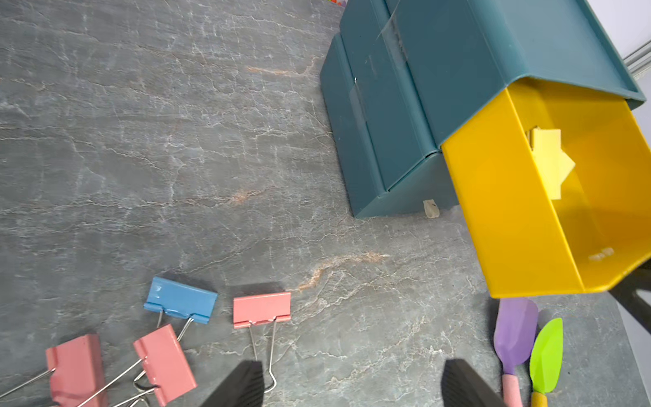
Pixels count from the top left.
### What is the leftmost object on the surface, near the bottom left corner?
It is a binder clip with metal wire handles.

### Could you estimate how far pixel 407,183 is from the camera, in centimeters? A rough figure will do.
26

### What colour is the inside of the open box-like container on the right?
Yellow

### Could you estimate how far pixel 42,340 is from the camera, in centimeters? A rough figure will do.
22

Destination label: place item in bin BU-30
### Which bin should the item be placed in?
Bin BU-30

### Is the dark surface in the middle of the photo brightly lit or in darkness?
Lit

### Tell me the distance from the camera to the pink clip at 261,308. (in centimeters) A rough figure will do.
26

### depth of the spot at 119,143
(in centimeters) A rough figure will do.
29

